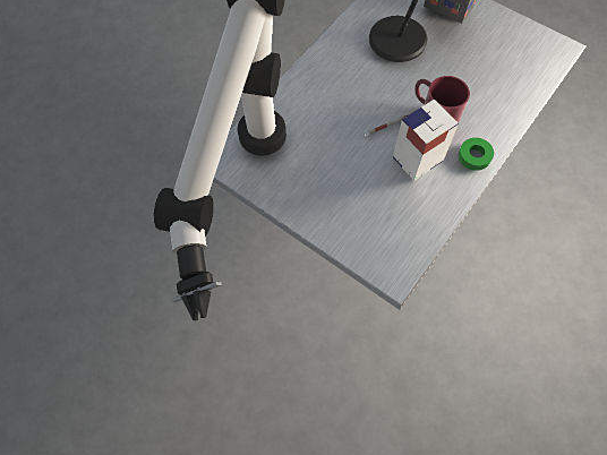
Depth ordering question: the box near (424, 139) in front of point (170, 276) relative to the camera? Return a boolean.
true

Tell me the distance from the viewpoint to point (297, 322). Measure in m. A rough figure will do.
1.8m

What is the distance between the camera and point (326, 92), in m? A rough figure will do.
1.2m

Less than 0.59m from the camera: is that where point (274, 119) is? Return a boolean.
false

